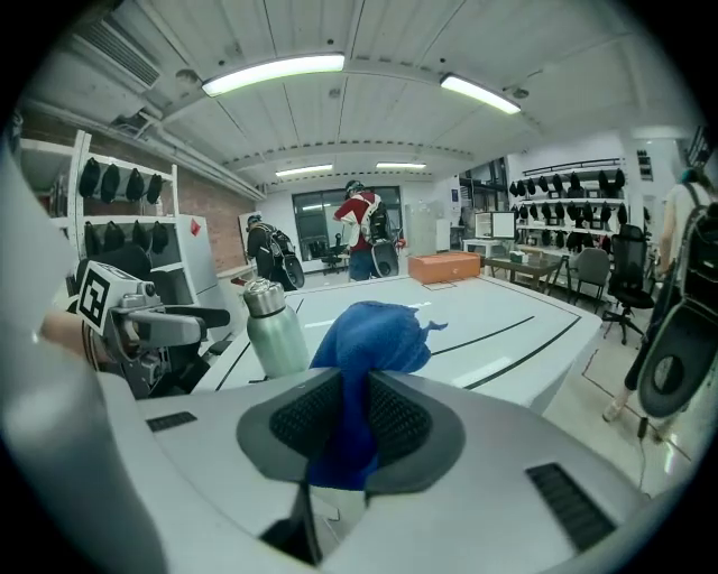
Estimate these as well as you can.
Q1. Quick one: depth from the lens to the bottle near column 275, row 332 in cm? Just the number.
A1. 20.5

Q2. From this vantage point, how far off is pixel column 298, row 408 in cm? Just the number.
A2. 6.6

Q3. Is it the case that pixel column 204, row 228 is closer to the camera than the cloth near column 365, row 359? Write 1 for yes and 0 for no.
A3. 0

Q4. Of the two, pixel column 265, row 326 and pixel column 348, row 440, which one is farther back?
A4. pixel column 265, row 326

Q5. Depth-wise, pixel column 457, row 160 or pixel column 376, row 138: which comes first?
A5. pixel column 376, row 138

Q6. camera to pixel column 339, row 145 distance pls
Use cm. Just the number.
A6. 279.0

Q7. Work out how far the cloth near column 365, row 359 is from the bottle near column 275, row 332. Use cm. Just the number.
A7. 15.5

